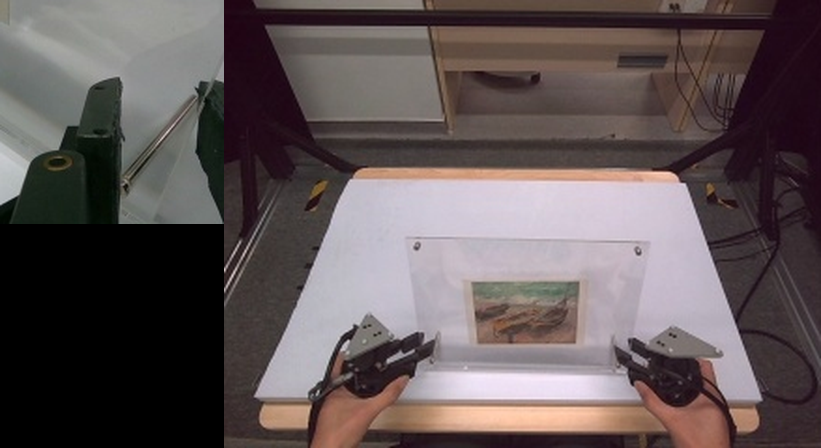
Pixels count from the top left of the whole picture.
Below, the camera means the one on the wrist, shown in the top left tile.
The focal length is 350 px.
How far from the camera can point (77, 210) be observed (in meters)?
0.059

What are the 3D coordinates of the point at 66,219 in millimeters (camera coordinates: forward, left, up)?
(57, 7, -17)

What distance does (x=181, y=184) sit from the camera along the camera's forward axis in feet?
0.492

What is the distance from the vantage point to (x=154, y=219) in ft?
0.478

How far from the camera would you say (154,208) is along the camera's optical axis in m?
0.146

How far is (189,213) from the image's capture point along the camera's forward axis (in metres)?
0.146

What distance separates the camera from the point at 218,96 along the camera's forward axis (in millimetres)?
94

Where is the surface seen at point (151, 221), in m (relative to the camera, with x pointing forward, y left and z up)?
(0.146, -0.016, -0.045)

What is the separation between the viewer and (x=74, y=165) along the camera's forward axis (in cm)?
7.0

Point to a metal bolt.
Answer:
[160,140]

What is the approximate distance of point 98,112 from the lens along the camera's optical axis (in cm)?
8.7
